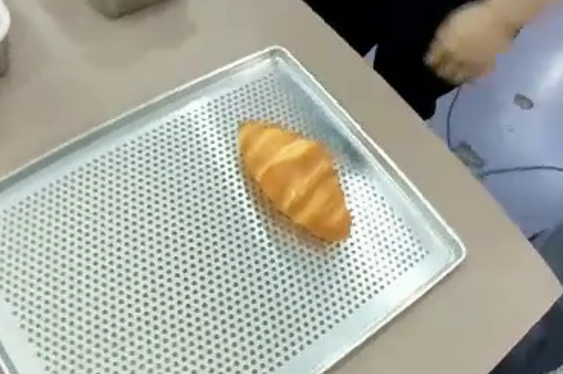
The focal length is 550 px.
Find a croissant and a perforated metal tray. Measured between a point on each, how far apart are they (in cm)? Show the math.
Croissant: pixel (291, 165), depth ≈ 47.4 cm
Perforated metal tray: pixel (130, 275), depth ≈ 46.0 cm
Offset across the image ≈ 16.7 cm
Depth offset = 47.4 - 46.0 = 1.4 cm
Total distance = √(offset across the image² + depth offset²) = √(16.7² + 1.4²) = 16.8 cm
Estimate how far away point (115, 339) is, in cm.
43.6
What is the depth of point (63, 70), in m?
0.536
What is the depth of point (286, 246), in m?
0.496
